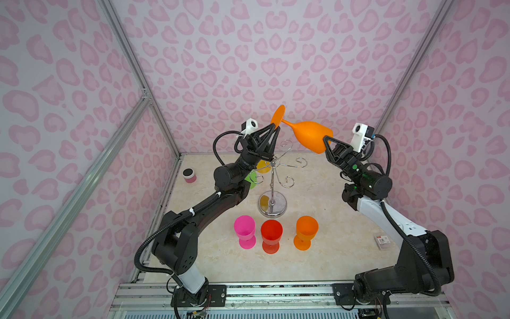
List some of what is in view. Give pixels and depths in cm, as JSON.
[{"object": "red plastic wine glass", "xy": [271, 231], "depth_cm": 78.5}, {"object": "pink plastic wine glass", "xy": [245, 226], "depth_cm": 79.3}, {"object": "small clear red packet", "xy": [383, 242], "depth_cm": 85.0}, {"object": "aluminium base rail", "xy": [319, 299], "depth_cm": 74.1}]
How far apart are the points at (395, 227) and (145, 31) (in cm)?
106.2
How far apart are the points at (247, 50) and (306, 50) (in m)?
0.247
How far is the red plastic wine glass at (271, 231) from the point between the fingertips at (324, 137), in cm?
42.7
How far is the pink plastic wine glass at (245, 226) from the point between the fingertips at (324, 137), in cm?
46.4
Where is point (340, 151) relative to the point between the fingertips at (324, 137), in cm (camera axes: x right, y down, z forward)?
5.0, 4.0, 0.8
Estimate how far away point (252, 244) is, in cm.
87.3
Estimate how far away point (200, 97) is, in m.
0.987
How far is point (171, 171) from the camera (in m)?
1.200
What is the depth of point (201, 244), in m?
0.881
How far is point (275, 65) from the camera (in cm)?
88.7
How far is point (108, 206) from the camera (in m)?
0.736
